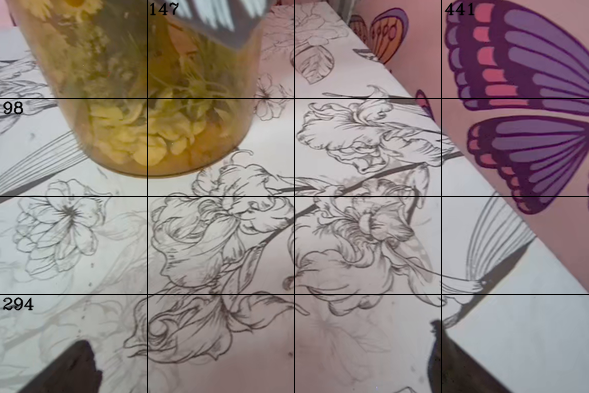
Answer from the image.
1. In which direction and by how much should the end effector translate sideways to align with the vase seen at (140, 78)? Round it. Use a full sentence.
The left/right displacement of the vase seen at (140, 78) relative to the tool tip is 3 in left.
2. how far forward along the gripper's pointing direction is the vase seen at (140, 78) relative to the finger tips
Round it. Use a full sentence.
The fingertips would draw level with the vase seen at (140, 78) after a forward move of 5 in.
